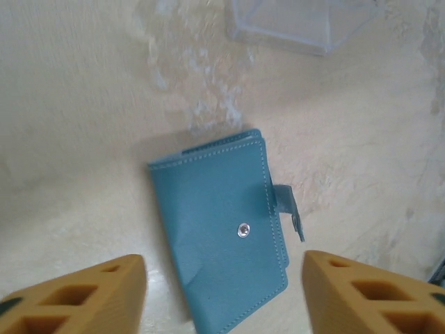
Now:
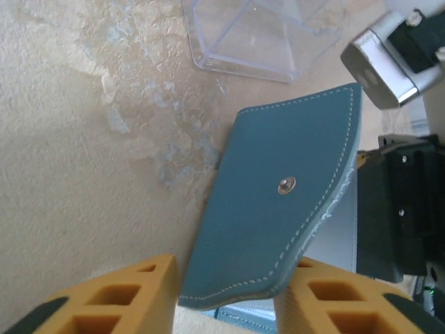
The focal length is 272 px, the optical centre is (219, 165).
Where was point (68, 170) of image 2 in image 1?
[120, 112]
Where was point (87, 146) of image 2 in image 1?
[134, 96]
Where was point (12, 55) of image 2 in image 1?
[87, 23]
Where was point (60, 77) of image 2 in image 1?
[118, 41]
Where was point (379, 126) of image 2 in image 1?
[427, 106]
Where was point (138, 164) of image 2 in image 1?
[171, 115]
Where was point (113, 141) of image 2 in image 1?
[154, 94]
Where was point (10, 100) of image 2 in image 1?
[84, 57]
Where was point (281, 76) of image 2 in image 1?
[313, 49]
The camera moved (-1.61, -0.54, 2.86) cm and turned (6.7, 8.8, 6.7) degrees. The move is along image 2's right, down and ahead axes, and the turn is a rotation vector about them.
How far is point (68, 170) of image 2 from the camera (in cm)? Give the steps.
Match in image 1: (120, 112)
Lens distortion: small
With the camera's turn undone = (120, 112) rotated by (-6.7, -8.8, -6.7) degrees = (67, 157)
Shift in y = 157 − 170 = -13 px
Pixels from centre = 157 − 165 = -8 px
Depth = (focal length × move down − pixels from centre × move ahead) / shift = (272 × (-0.54) − (-8) × 2.86) / (-13) = (-146.88 − (-22.88)) / (-13) = -124 / (-13) = 9.5 cm
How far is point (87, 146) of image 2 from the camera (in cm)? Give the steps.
Match in image 1: (134, 96)
Lens distortion: small
With the camera's turn undone = (134, 96) rotated by (-6.7, -8.8, -6.7) degrees = (82, 139)
Shift in y = 139 − 146 = -7 px, too small to triangulate
Estimated depth ≈ 10.4 cm
